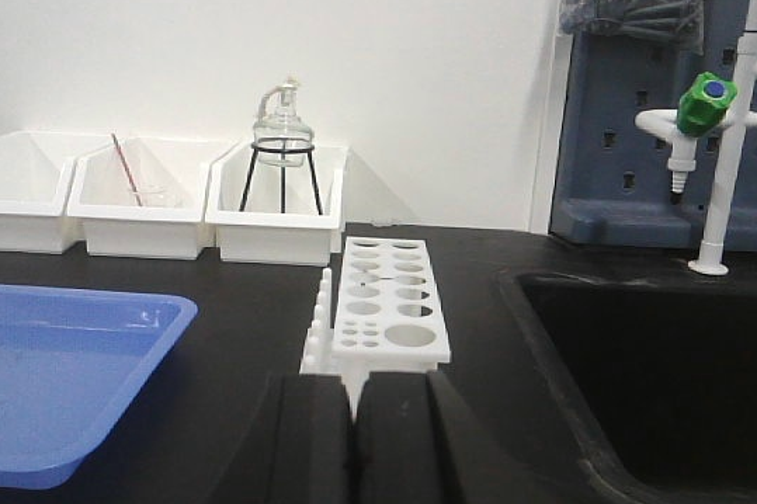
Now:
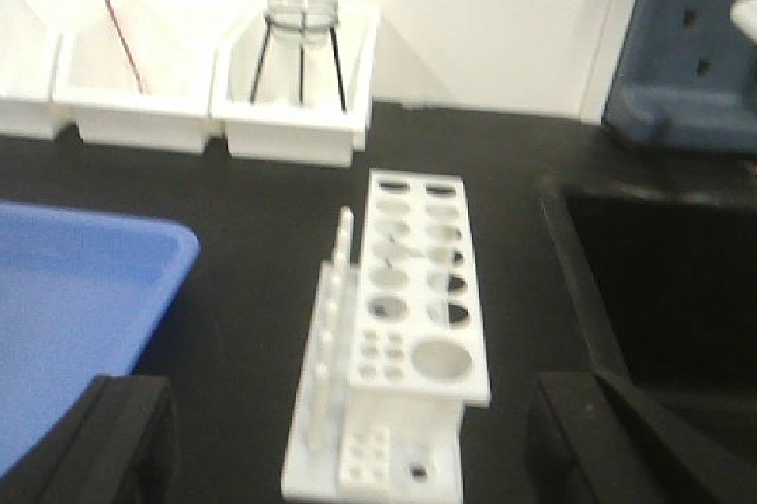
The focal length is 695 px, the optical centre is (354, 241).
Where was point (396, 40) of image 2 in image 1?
[365, 169]
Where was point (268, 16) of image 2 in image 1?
[254, 143]
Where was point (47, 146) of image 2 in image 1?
[56, 257]
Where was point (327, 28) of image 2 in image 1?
[305, 151]
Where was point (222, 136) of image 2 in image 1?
[214, 246]
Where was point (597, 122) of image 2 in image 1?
[545, 233]
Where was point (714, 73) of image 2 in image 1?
[639, 186]
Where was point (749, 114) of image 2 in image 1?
[674, 218]
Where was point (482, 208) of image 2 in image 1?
[448, 292]
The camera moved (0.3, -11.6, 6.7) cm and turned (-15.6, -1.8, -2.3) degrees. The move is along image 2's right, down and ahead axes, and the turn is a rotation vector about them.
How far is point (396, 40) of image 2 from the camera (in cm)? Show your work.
In image 1: (365, 169)
Lens distortion: small
Without the rotation = (365, 169) rotated by (15.6, 1.8, 2.3) degrees = (396, -32)
Parallax in y = -32 − 40 = -72 px
Pixels from centre = -32 − 241 = -273 px
Depth = (focal length × move down − pixels from centre × move ahead) / parallax = (695 × (-11.6) − (-273) × 6.7) / (-72) = (-8062 − (-1829.1)) / (-72) = -6232.9 / (-72) = 86.6 cm
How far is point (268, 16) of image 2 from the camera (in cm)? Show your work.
In image 1: (254, 143)
Lens distortion: small
Without the rotation = (254, 143) rotated by (15.6, 1.8, 2.3) degrees = (277, -66)
Parallax in y = -66 − 16 = -82 px
Pixels from centre = -66 − 241 = -307 px
Depth = (focal length × move down − pixels from centre × move ahead) / parallax = (695 × (-11.6) − (-307) × 6.7) / (-82) = (-8062 − (-2056.9)) / (-82) = -6005.1 / (-82) = 73.2 cm
